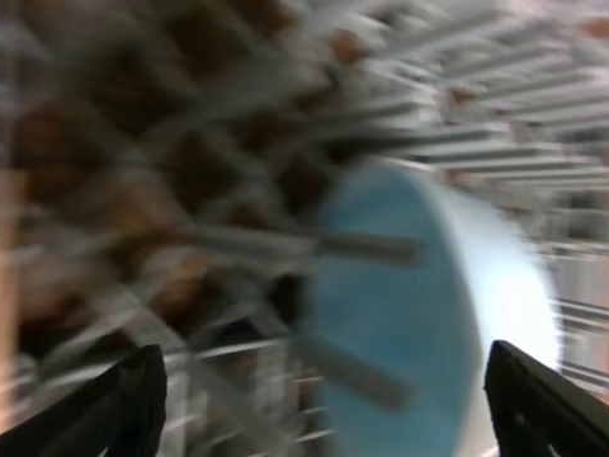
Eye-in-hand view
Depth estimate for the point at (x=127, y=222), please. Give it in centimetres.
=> 17.4 cm from the camera.
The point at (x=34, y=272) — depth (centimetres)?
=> 15.2 cm from the camera.
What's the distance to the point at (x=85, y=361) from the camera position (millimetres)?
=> About 160 mm from the camera.
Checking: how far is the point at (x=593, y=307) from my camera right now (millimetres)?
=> It's 356 mm away.
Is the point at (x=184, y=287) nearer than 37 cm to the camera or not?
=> Yep.
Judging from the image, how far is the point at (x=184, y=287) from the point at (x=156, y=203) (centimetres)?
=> About 3.9 cm.
